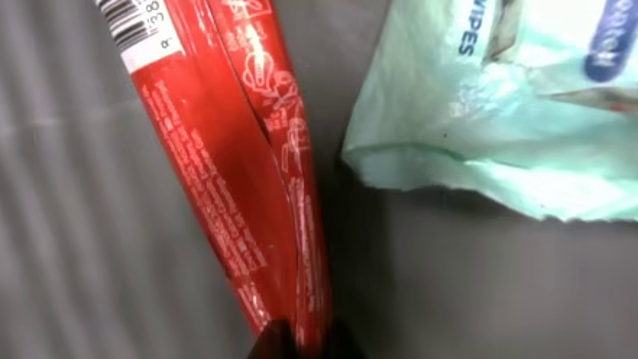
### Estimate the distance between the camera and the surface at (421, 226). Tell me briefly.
I'd say 4.5 inches.

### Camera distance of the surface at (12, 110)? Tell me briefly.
Depth: 4.4 inches.

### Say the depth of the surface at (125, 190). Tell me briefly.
Around 4.4 inches.

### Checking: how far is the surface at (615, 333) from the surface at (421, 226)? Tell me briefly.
That's roughly 2.1 inches.

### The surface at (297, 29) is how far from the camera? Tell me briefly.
It's 4.2 inches away.

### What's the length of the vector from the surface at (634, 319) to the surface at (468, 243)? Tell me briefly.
Roughly 1.7 inches.

